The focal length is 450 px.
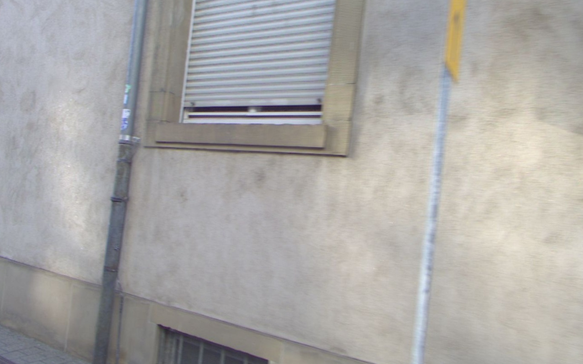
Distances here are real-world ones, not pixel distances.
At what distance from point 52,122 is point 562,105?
396cm

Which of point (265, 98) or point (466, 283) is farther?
point (265, 98)

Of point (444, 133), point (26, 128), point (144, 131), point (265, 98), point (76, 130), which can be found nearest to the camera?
point (444, 133)

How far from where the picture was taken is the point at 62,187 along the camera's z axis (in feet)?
13.0

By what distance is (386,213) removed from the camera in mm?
2637

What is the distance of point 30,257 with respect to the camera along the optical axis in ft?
13.3

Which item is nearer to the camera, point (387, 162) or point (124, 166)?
point (387, 162)

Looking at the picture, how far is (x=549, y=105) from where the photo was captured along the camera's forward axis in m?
2.36

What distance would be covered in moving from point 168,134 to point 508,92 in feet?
7.36

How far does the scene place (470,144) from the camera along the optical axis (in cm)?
251

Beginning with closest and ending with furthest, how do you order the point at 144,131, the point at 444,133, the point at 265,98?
the point at 444,133 < the point at 265,98 < the point at 144,131

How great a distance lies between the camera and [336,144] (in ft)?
9.15

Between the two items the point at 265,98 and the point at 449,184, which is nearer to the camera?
the point at 449,184

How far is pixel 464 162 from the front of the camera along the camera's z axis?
8.20ft

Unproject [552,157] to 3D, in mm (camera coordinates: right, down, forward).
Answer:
(1261, -108, 2327)

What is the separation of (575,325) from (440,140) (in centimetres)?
108

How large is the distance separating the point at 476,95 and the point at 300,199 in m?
1.13

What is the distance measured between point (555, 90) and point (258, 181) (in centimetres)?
170

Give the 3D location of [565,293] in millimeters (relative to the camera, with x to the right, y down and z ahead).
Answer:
(1290, 515, 2222)

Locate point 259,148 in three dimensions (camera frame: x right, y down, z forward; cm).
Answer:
(-22, -21, 303)

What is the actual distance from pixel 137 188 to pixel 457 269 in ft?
7.89

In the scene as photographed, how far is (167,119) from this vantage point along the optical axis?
3.49 m

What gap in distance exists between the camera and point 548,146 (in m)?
2.34
